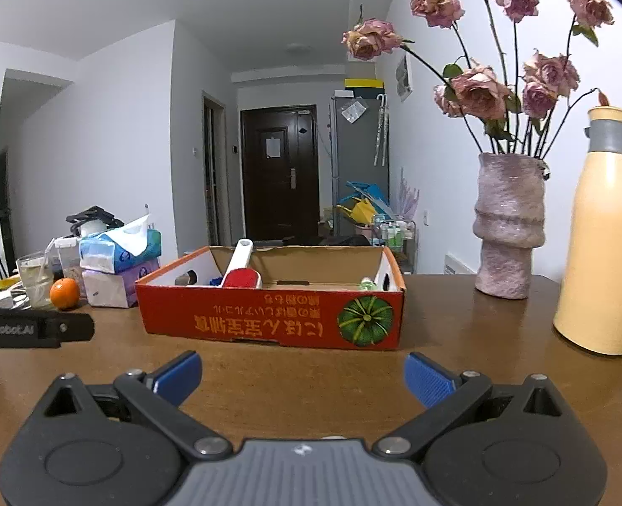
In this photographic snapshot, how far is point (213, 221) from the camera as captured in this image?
3781mm

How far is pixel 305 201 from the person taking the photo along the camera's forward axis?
472.9cm

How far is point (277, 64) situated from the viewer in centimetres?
395.5

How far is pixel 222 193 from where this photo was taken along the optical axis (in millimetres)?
3971

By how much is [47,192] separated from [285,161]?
3.373 metres

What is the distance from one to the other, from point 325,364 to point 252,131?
4.748 m

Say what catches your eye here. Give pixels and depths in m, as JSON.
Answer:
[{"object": "orange cardboard box", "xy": [269, 319], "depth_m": 0.332}]

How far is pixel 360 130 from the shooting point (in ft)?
9.319

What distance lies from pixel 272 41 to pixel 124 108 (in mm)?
1933

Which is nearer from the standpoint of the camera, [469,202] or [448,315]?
[448,315]

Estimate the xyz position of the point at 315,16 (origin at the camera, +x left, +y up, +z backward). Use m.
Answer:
(-0.058, 2.460, -2.547)

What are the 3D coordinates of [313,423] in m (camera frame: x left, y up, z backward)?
(-0.003, -0.133, -0.219)

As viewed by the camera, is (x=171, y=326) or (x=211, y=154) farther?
(x=211, y=154)

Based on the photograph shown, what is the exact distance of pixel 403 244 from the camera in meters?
1.957

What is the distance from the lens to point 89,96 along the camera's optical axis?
92.38 inches

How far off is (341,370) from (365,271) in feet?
0.861

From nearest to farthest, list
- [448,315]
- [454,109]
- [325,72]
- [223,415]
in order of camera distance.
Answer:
[223,415], [448,315], [454,109], [325,72]

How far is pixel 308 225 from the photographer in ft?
15.798
